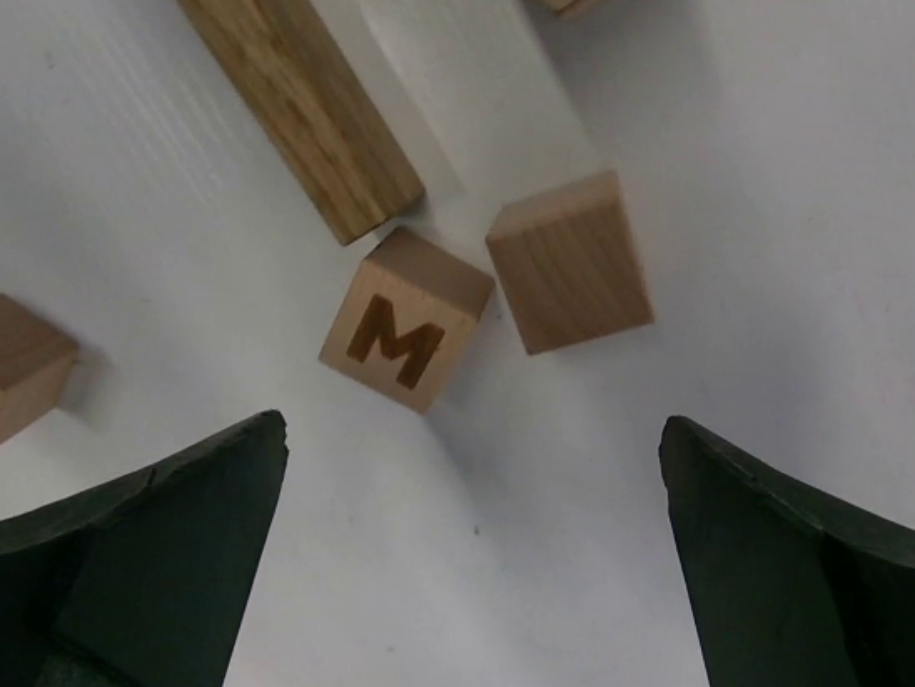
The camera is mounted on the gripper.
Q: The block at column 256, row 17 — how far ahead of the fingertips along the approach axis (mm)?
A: 49 millimetres
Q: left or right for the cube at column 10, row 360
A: left
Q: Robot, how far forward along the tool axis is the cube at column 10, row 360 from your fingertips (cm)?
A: 3.3 centimetres
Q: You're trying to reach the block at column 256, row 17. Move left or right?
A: left
